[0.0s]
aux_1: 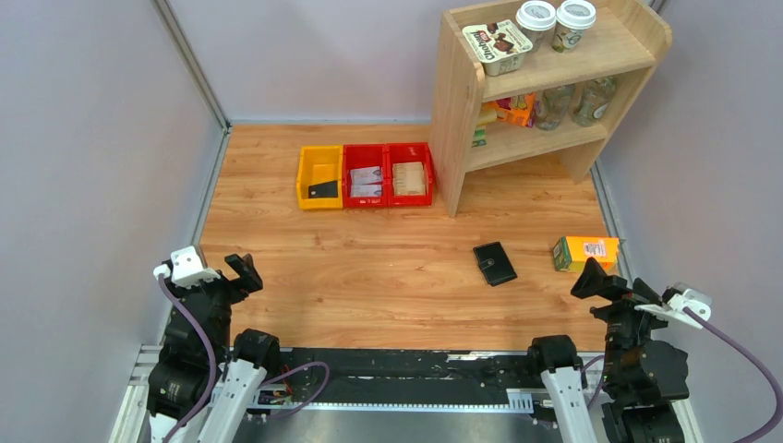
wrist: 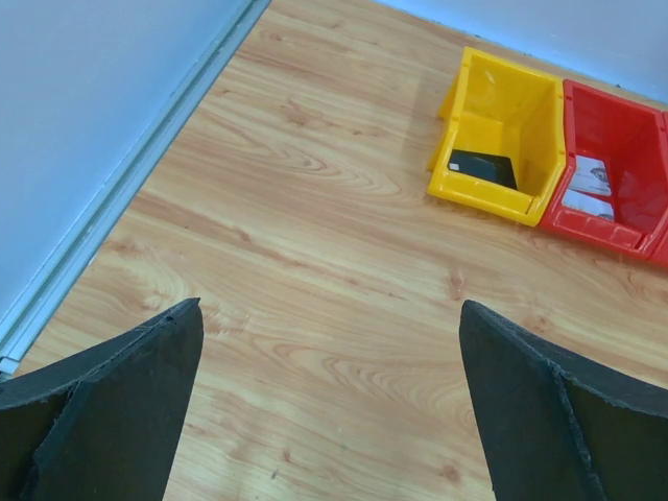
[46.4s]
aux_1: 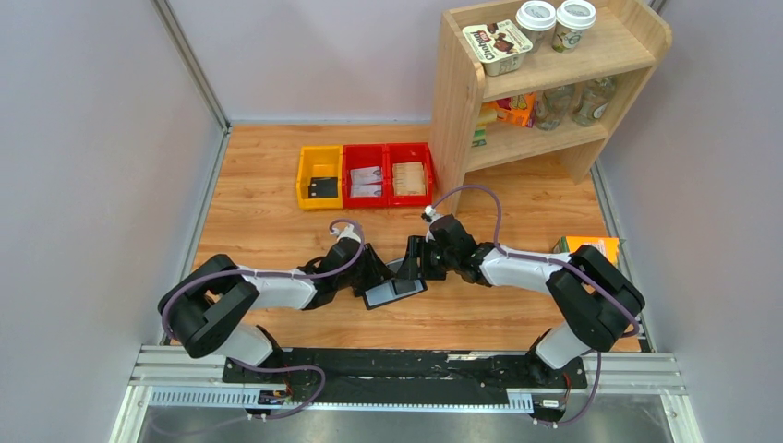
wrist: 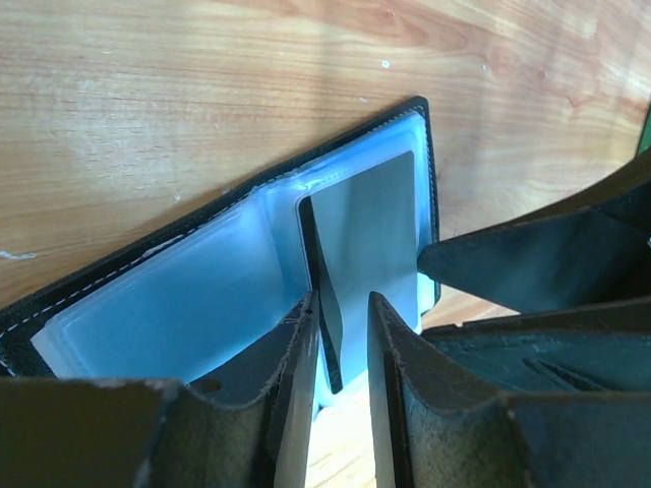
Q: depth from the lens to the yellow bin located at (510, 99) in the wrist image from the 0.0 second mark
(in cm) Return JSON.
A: {"estimate_cm": 53.9}
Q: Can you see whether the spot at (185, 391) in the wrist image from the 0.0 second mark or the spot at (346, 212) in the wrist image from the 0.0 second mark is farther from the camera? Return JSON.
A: {"estimate": "spot at (346, 212) in the wrist image from the 0.0 second mark"}
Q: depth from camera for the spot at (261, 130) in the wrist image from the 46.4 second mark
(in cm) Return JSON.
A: {"estimate_cm": 13.1}
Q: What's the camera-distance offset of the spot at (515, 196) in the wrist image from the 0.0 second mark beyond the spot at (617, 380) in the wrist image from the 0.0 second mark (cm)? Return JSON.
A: {"estimate_cm": 36.8}
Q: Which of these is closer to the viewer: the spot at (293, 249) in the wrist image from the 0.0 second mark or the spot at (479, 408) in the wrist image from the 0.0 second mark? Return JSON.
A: {"estimate": "spot at (479, 408) in the wrist image from the 0.0 second mark"}
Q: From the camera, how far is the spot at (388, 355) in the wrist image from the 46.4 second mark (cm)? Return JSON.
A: {"estimate_cm": 9.0}
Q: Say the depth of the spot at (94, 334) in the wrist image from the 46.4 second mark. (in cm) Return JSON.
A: {"estimate_cm": 11.1}
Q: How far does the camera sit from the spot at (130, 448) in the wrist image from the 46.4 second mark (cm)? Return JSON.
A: {"estimate_cm": 3.0}
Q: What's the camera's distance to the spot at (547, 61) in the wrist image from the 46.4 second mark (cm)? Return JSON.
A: {"estimate_cm": 24.0}
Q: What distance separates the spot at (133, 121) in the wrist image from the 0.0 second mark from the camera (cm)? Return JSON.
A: {"estimate_cm": 47.4}
